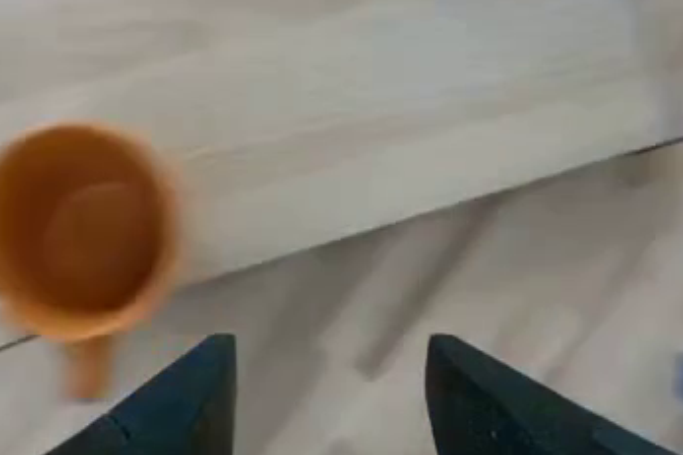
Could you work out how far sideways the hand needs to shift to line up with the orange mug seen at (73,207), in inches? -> Roughly 4.8in left.
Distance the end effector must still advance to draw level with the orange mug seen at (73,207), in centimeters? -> Approx. 23.2cm.
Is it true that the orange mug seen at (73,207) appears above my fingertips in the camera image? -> Yes.
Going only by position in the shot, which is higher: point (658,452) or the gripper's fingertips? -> In the shot, the gripper's fingertips appear higher than point (658,452).
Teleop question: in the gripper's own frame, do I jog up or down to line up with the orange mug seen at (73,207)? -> Go down.
